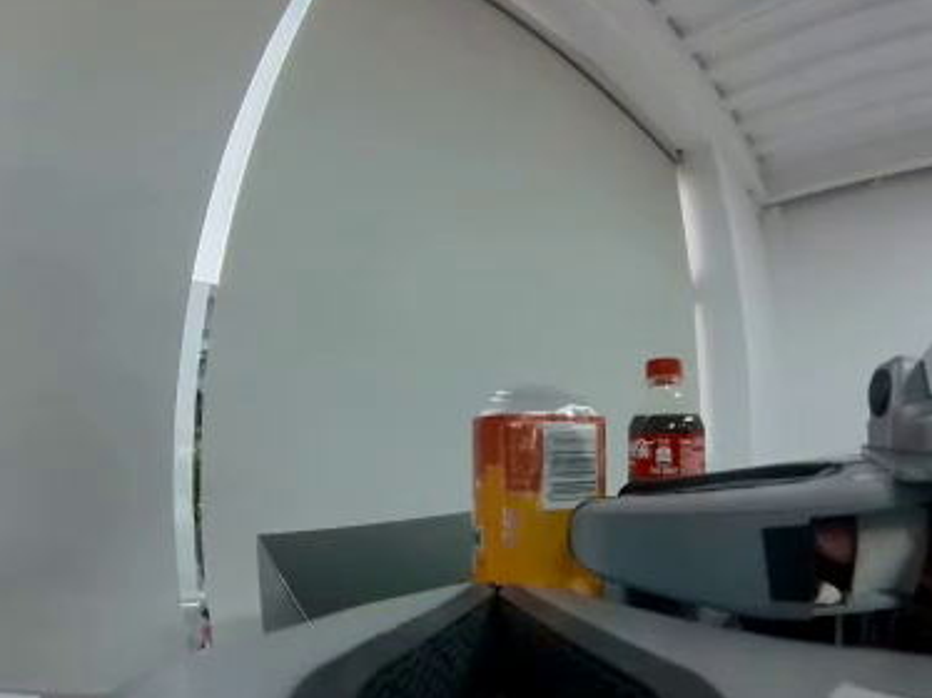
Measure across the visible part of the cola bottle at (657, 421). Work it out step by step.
Physical size ≈ 5.4 cm
Endpoints: (631, 421), (701, 421)
Size in pixels = 701 - 631 = 70 px
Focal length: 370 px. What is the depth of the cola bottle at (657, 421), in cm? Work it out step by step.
Distance = focal length × physical size / size in pixels = 370 × 5.4 / 70 = 28.5 cm
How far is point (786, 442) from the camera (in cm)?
203.6
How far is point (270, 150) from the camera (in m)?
0.517
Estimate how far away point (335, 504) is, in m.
0.583
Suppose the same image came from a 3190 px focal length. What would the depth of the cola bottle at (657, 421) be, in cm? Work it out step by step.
Distance = focal length × physical size / size in pixels = 3190 × 5.4 / 70 = 246.1 cm
